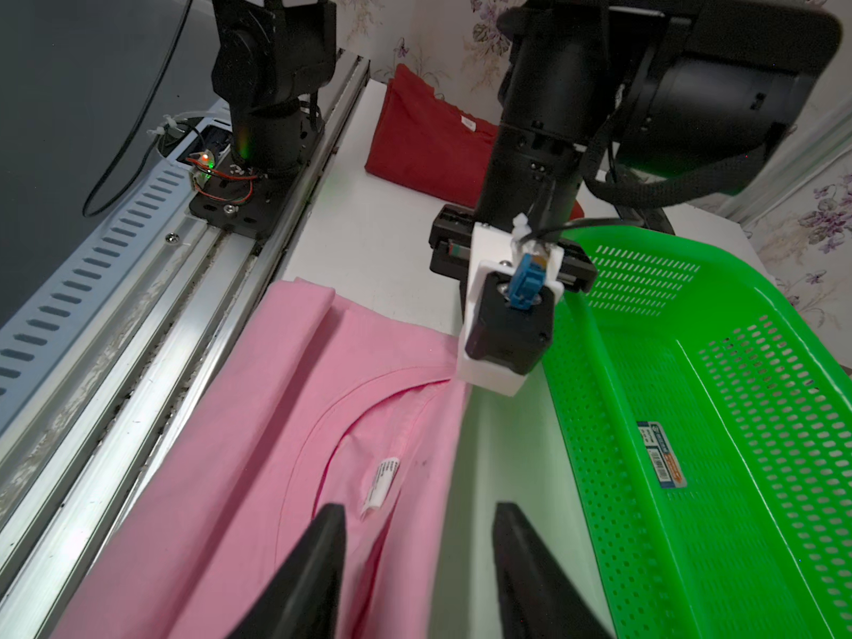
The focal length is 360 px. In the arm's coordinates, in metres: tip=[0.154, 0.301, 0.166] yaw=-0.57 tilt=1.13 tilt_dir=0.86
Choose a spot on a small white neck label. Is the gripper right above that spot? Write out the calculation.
Small white neck label: pixel (383, 481)
Where the gripper would land: (337, 568)
Error right in the image ≈ 0.020 m
Error up in the image ≈ 0.043 m
Image right, in the arm's axes = (cos(yaw), sin(yaw)) = (cos(-0.57), sin(-0.57)) = (0.842, -0.540)
Image up, in the arm's axes = (-sin(yaw), cos(yaw)) = (0.540, 0.842)
Move = error right × image right + error up × image up = 0.020 × (0.842, -0.540) + 0.043 × (0.540, 0.842) = (0.040, 0.025) m
Goal = tip + move = (0.154, 0.301) + (0.040, 0.025) = (0.194, 0.326) m
Length of the move = √(0.040² + 0.025²) = 0.047 m
Lined up (within 0.02 m)? 0.047 ≥ 0.02, so no
